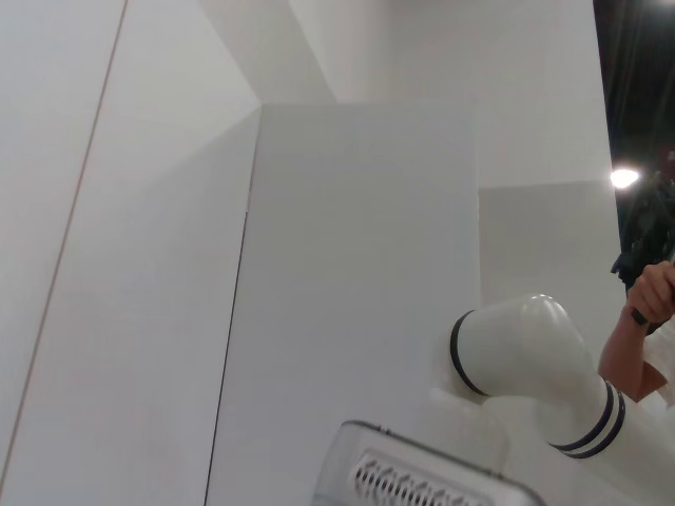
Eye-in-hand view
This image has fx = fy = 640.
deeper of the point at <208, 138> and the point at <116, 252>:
The point at <208, 138>
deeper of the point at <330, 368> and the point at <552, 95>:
The point at <552, 95>
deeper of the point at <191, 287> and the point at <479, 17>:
The point at <479, 17>
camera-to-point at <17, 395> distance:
582 millimeters
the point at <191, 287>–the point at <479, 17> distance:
1888 millimeters
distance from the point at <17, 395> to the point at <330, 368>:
440 millimeters
